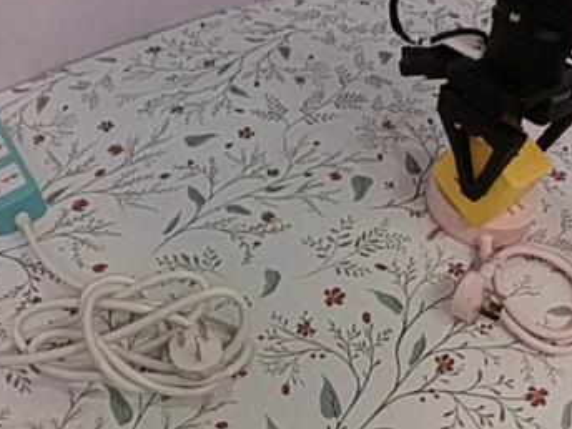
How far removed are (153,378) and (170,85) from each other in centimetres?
35.0

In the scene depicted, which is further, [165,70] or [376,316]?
[165,70]

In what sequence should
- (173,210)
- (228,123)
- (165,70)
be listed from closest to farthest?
(173,210) → (228,123) → (165,70)

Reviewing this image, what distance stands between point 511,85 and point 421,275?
0.544 ft

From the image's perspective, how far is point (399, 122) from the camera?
0.567 meters

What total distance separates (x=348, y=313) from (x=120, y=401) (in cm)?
17.5

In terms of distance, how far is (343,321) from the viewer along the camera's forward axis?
40.6cm

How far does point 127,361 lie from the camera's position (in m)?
0.366

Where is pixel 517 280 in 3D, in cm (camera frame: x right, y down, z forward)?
(19.0, 5.3, 43.7)

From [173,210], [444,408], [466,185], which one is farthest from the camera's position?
[173,210]

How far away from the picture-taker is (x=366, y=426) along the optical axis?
0.352 m

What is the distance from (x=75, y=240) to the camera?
44.7cm

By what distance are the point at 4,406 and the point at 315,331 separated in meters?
0.229

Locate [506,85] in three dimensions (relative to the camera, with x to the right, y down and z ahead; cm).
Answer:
(14.4, -8.5, 34.6)

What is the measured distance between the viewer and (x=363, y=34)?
2.246ft

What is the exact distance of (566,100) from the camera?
1.184 ft

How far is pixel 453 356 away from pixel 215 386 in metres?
0.170

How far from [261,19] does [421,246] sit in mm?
396

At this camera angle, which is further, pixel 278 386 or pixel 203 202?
pixel 203 202

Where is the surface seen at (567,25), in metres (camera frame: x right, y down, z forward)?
(0.180, -0.123, 0.320)

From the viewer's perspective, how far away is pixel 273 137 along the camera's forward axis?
1.778 ft

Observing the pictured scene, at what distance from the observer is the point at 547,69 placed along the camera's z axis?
13.26 inches

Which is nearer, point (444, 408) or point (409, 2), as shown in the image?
point (444, 408)
